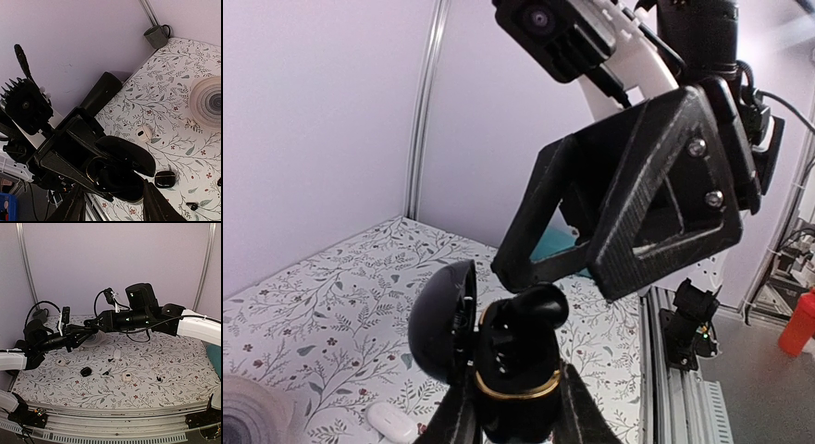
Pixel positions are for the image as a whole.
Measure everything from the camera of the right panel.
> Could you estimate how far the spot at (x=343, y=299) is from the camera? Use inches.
I'd estimate 19.8 in.
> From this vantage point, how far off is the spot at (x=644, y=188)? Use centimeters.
The depth is 8.6 cm.
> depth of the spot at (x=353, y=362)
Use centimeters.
Maybe 38.1 cm.
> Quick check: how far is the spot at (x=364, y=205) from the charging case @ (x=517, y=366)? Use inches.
Looks like 30.8 in.
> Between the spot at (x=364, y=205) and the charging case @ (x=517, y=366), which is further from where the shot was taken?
The spot at (x=364, y=205), I'd say.
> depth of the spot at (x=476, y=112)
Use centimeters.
Estimated at 80.7 cm.
